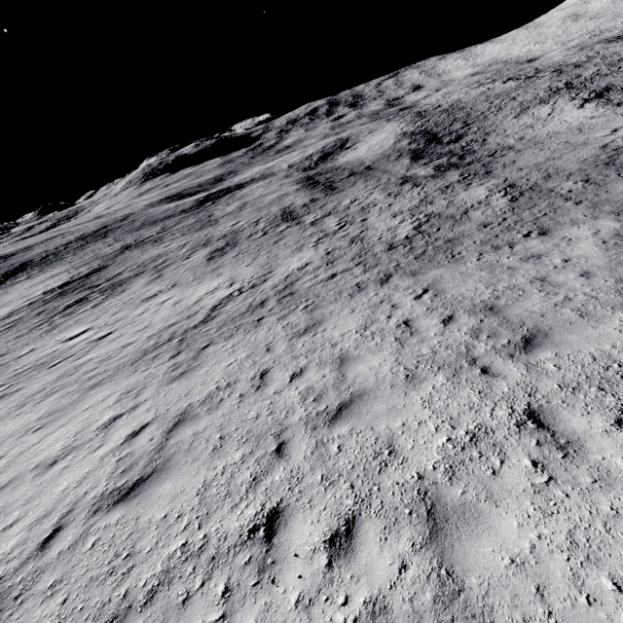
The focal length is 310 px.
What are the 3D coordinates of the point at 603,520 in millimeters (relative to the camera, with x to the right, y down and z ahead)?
(3029, 2169, 3236)

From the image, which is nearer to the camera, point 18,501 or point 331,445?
point 331,445

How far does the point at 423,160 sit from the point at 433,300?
32.5 m

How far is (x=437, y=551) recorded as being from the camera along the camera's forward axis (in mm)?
3422

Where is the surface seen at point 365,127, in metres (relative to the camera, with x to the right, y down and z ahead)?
(12.60, -43.01, 72.62)

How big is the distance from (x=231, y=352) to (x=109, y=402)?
3.84m

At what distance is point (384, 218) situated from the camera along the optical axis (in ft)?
69.3

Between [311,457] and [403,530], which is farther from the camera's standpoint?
[311,457]

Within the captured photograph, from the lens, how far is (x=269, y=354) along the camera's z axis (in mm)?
9172

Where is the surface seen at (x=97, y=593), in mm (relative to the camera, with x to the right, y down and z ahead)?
(-2829, 3732, 4125)

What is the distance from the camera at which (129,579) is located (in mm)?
4164

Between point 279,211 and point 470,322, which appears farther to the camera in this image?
point 279,211

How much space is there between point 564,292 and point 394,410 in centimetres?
585

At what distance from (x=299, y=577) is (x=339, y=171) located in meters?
44.8

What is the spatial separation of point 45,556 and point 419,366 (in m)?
7.28

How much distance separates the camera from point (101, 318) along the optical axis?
19.5 m

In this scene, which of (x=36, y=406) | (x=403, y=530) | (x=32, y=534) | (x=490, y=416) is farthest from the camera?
(x=36, y=406)

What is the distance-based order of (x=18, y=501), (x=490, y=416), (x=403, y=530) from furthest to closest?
(x=18, y=501)
(x=490, y=416)
(x=403, y=530)

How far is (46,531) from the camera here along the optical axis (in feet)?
18.0

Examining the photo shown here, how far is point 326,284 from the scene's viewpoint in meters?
13.5

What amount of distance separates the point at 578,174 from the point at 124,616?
26.2 meters

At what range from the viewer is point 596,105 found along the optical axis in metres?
33.2

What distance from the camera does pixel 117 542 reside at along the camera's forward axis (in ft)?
15.7
